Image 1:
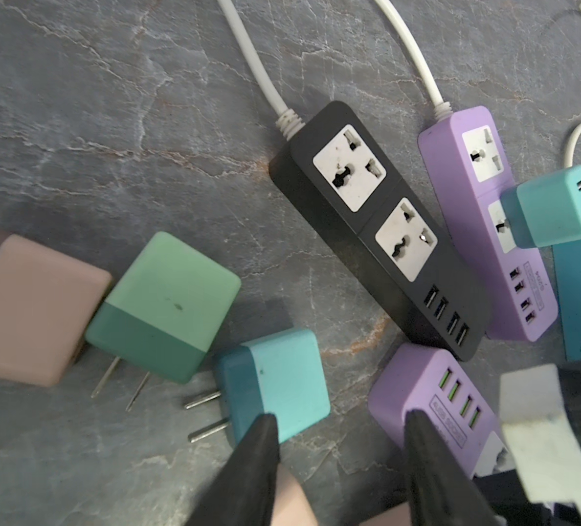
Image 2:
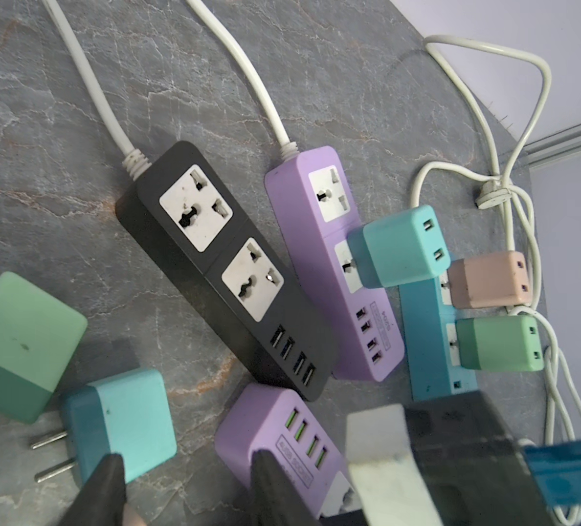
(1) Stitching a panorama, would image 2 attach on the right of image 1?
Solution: Yes
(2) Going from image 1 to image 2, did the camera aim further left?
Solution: No
